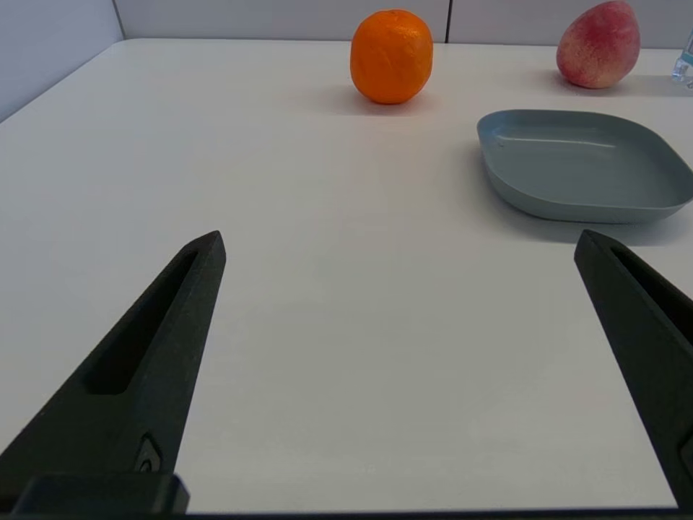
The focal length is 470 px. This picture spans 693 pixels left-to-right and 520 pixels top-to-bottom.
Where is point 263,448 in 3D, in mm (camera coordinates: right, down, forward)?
(-32, 73, 182)

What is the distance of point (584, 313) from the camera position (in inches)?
9.07

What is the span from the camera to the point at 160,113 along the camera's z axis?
0.424 m

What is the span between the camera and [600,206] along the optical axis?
26.0cm

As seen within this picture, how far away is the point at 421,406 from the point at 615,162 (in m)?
0.260

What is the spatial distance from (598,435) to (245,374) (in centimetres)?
15.0

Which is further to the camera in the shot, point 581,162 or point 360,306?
point 581,162

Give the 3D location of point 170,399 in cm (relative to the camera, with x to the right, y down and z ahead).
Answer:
(-3.1, 2.5, 8.4)

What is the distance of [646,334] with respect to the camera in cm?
8.8

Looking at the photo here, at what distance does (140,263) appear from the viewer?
10.55 inches

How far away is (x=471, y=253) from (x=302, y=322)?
0.107m

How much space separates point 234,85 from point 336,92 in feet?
0.339

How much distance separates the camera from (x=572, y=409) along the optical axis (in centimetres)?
18.9

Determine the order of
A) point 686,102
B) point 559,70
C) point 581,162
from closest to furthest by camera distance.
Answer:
point 581,162 → point 686,102 → point 559,70

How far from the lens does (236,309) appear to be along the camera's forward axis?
0.239 m

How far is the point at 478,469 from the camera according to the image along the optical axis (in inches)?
6.77

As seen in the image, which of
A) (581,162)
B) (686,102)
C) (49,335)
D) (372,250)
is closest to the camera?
(49,335)

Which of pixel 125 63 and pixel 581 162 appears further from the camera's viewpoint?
pixel 125 63

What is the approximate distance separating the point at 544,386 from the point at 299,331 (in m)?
0.115

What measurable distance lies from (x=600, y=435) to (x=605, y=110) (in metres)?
0.350

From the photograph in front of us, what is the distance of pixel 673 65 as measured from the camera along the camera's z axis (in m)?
0.517

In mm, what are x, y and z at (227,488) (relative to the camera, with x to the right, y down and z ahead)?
(-43, 84, 171)

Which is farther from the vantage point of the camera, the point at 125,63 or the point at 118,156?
the point at 125,63
